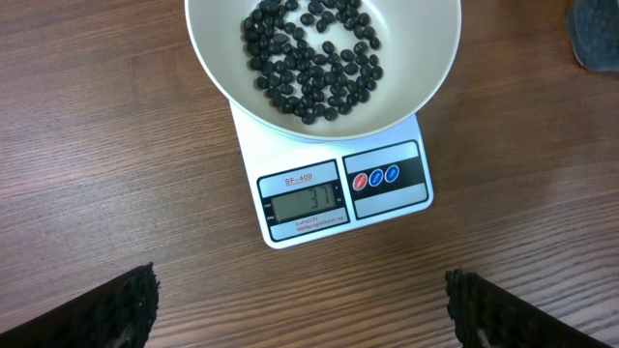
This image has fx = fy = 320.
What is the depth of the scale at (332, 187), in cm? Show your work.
Real span: about 15.0 cm
Edge pixels: (249, 178), (421, 136)
Span in pixels = sqrt((421 - 249)^2 + (178 - 136)^2) = 177 px
Distance from the camera = focal length * real span / span in pixels = 320 * 15.0 / 177 = 27.1 cm
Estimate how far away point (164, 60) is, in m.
0.28
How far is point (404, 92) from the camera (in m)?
0.22
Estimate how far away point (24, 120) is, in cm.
26.3
